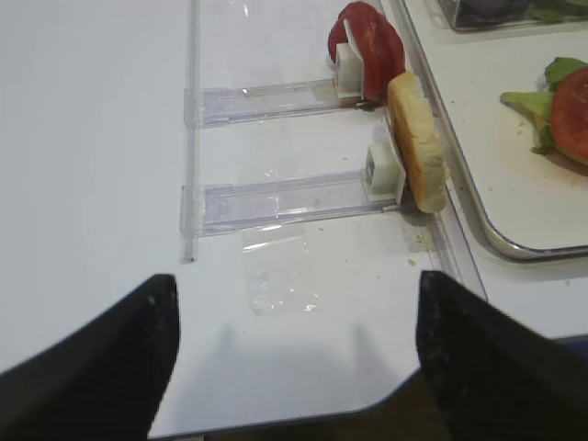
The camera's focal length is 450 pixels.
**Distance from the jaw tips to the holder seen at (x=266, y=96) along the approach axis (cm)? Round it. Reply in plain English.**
Along the gripper's pointing direction, the holder seen at (x=266, y=96) lies ahead of the fingertips by 22 cm.

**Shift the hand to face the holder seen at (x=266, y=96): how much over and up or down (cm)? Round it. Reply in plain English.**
The horizontal and vertical correction to target the holder seen at (x=266, y=96) is 2 cm left and 2 cm up.

